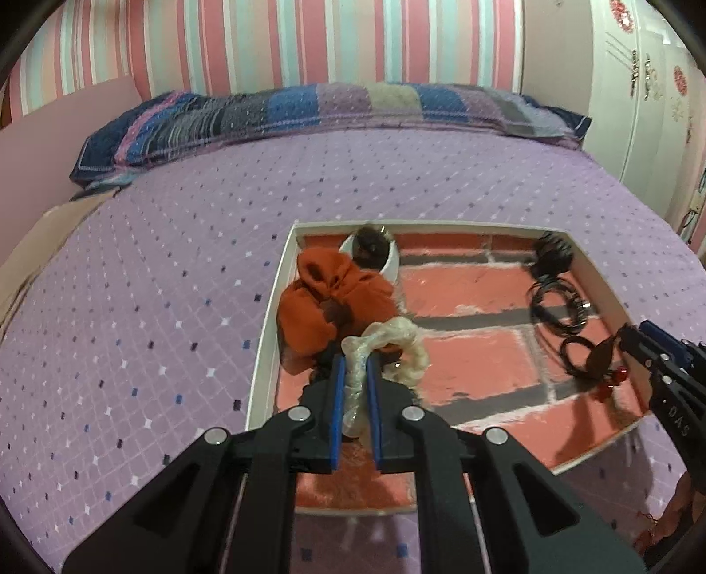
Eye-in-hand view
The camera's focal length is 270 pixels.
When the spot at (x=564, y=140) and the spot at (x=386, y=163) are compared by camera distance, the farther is the spot at (x=564, y=140).
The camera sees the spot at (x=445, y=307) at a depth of 22.6 cm.
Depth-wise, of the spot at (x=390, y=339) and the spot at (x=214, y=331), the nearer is the spot at (x=390, y=339).
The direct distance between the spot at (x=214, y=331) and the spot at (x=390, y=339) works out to 16.7 cm.
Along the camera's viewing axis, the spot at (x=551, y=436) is 13.4 cm out.
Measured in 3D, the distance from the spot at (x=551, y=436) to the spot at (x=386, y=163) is 49.9 cm.
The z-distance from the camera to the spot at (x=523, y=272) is 25.4 cm.
